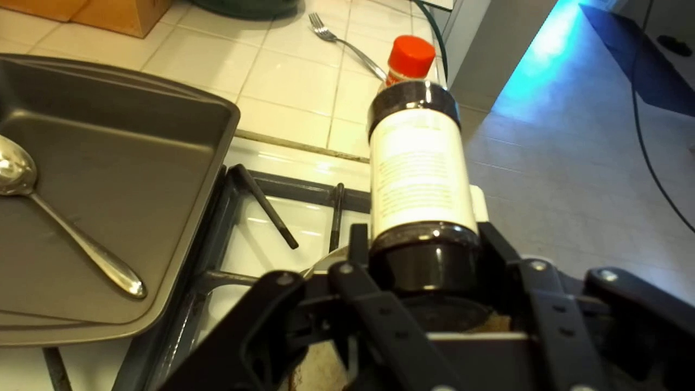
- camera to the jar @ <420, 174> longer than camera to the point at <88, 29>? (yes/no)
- No.
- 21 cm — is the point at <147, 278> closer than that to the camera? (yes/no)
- No.
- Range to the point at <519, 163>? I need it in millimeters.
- Seen from the camera, the point at <519, 163> lies at a depth of 2052 mm.
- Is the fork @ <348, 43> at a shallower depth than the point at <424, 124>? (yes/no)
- No.
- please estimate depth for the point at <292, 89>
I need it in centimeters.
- From the lens, the point at <292, 89> is about 50.4 cm away.
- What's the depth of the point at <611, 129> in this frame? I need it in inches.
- The distance between the lens and the point at <611, 129> is 97.3 in.
